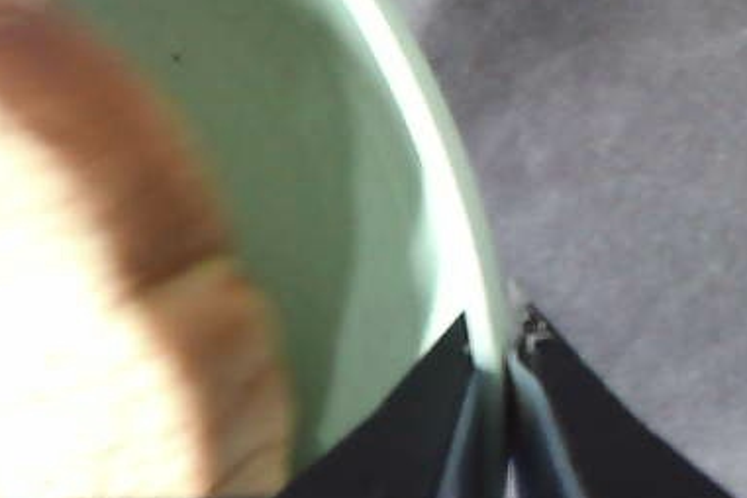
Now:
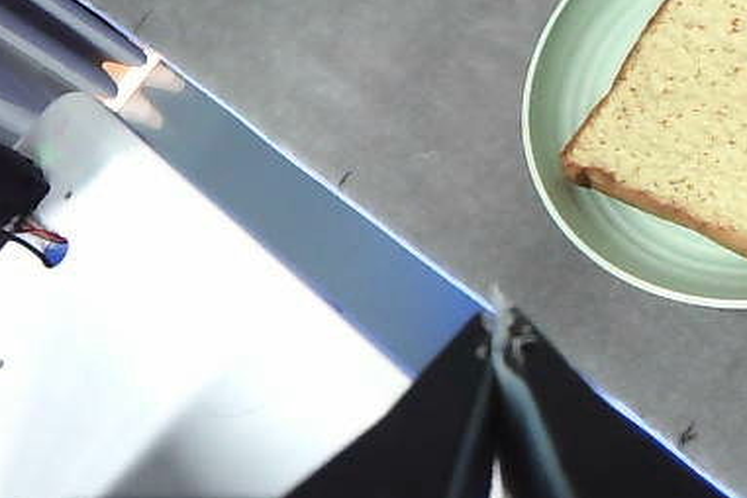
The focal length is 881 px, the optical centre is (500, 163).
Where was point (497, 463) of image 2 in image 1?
on the gripper
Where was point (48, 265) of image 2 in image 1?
out of view
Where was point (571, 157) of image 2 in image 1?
hidden
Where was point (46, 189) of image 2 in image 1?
out of view
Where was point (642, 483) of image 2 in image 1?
on the gripper
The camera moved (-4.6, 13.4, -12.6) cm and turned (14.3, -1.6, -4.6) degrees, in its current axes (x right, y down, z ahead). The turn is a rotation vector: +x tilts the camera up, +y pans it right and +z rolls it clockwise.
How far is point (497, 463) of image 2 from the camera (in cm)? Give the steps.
Match in image 1: it moves with the camera, so can't triangulate
Depth ~ 11.8 cm
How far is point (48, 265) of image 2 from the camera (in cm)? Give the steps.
Match in image 1: out of view, so can't triangulate
Depth ~ 51.6 cm
